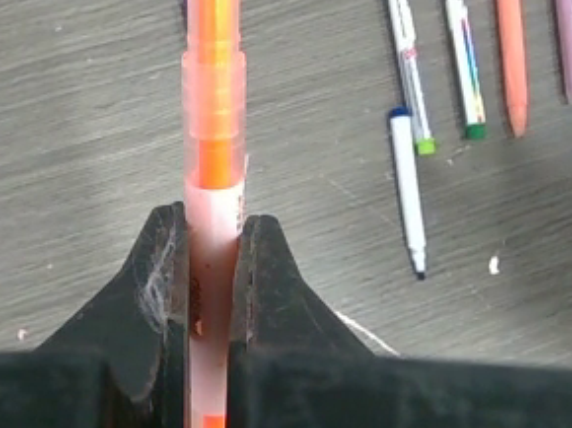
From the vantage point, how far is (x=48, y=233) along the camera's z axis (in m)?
0.367

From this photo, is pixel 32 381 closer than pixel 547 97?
Yes

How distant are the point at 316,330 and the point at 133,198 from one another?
11.67 inches

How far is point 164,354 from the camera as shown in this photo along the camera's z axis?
0.270 feet

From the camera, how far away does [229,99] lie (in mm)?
113

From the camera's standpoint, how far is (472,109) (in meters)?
0.403

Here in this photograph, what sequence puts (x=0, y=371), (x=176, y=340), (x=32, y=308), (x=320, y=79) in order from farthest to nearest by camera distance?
(x=320, y=79)
(x=32, y=308)
(x=176, y=340)
(x=0, y=371)

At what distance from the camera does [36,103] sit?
368 mm

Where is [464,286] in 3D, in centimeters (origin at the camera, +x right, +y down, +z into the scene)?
(9.0, 3.6, 40.7)

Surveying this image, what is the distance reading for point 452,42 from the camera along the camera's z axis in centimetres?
41.2

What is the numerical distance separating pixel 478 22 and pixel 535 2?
36 millimetres

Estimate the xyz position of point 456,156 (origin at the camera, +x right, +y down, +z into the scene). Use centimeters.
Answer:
(8.8, -3.0, 41.0)

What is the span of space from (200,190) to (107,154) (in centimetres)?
26.7

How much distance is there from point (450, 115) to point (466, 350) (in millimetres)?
120

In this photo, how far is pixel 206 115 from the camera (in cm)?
11.2

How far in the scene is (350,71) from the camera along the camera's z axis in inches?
15.76

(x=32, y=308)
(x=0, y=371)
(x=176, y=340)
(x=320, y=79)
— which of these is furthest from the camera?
(x=320, y=79)

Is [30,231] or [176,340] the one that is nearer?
[176,340]

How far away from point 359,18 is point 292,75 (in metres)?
0.048

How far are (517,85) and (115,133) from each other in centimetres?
20.9

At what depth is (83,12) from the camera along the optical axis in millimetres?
374

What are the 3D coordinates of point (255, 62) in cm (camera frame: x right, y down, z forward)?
(-1.6, -7.8, 39.1)

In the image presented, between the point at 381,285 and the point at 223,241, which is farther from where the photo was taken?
the point at 381,285
